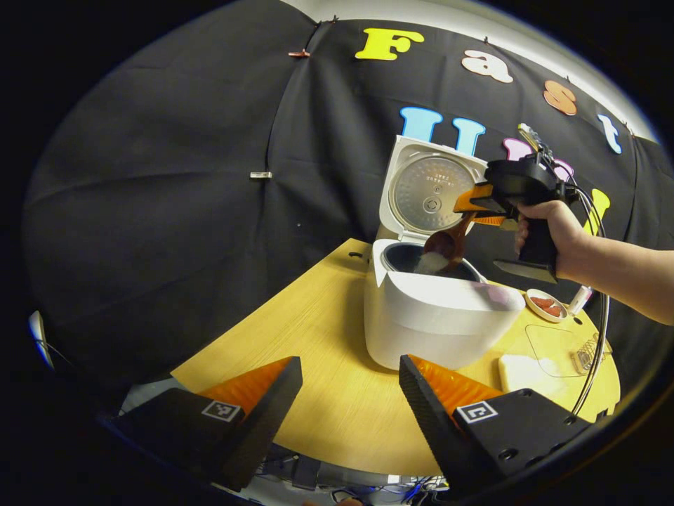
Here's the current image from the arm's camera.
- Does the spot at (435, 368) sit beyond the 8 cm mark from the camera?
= Yes
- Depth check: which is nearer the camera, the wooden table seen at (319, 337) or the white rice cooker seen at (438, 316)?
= white rice cooker
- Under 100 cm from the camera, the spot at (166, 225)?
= Yes
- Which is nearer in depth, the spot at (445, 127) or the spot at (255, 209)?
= spot at (445, 127)
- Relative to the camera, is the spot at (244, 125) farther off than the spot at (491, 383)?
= Yes
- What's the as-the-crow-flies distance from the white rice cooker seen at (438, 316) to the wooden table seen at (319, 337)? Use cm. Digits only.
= 23.5
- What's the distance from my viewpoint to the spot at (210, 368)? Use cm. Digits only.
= 27.2
